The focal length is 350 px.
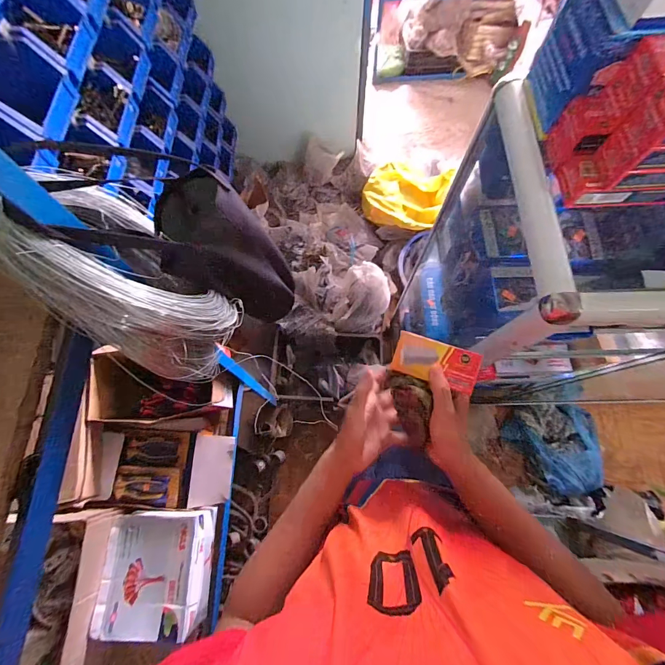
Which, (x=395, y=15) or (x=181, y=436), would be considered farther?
(x=395, y=15)

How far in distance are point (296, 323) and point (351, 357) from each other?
0.898 ft

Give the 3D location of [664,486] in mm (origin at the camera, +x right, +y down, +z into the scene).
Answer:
(1423, 659, 1481)

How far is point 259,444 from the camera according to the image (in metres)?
1.295

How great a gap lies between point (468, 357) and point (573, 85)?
1.147 ft

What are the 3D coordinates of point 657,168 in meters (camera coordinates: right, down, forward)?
(0.355, -0.180, 0.378)

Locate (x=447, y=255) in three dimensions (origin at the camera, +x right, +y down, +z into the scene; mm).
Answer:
(288, -193, 864)

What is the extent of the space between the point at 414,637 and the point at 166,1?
1.545 meters

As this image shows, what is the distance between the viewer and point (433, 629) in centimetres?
26.6

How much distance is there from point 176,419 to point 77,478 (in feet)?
0.682

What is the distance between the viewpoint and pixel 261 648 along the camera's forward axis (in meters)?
0.291

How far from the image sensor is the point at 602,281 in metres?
0.601

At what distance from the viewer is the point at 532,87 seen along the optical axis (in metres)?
0.487

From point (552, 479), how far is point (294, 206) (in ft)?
5.699

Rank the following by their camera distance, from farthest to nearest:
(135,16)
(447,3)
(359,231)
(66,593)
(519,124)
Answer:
(447,3) > (359,231) > (135,16) > (66,593) > (519,124)

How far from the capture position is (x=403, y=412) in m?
0.475

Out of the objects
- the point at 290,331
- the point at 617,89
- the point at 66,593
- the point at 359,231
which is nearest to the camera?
the point at 617,89

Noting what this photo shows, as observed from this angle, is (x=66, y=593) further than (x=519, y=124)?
Yes

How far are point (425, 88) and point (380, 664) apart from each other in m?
2.754

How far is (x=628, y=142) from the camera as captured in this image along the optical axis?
0.379 meters

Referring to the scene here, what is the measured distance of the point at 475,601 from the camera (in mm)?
272

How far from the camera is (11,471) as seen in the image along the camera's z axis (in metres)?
0.278

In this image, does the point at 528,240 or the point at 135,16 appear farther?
the point at 135,16
